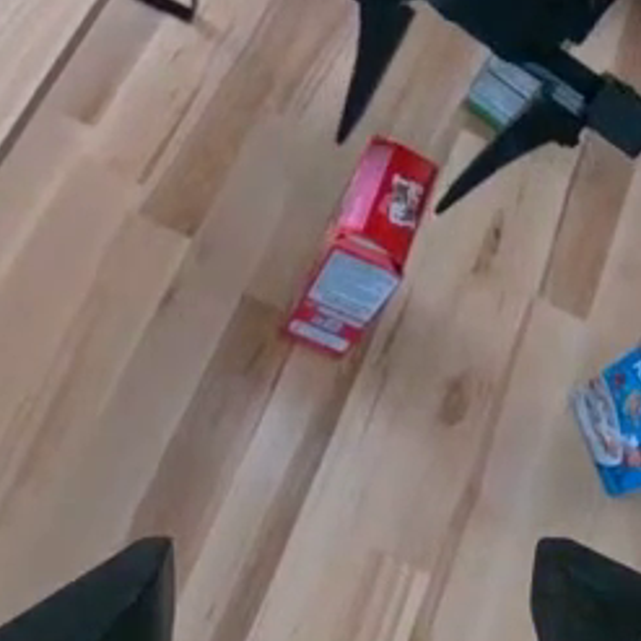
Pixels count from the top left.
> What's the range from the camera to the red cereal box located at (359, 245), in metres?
0.420 metres
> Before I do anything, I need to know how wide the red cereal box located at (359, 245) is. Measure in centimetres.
3.9 centimetres
